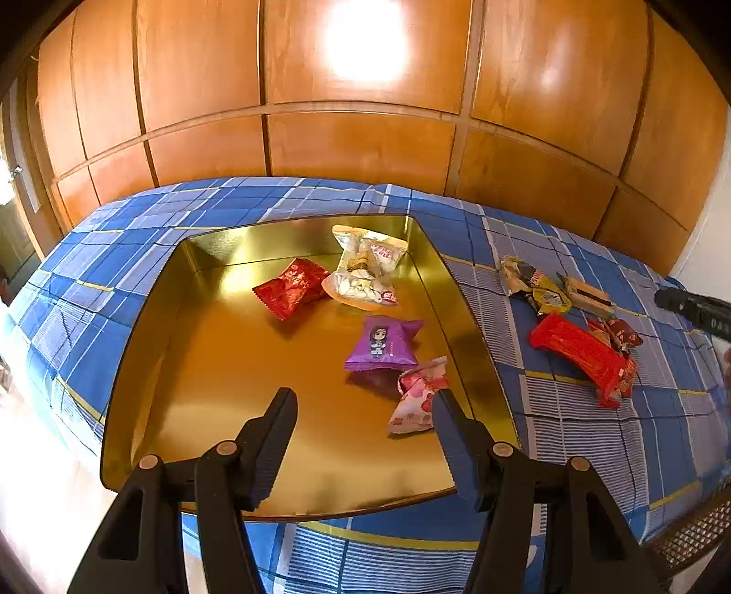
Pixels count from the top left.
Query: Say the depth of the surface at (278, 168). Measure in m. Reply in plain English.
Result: I'd estimate 0.517 m.
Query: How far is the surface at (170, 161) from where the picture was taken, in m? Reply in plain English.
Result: Somewhere near 0.504 m.
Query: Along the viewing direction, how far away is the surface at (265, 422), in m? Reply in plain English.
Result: Around 0.087 m.
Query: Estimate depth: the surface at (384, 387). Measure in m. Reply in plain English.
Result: Around 0.218 m.
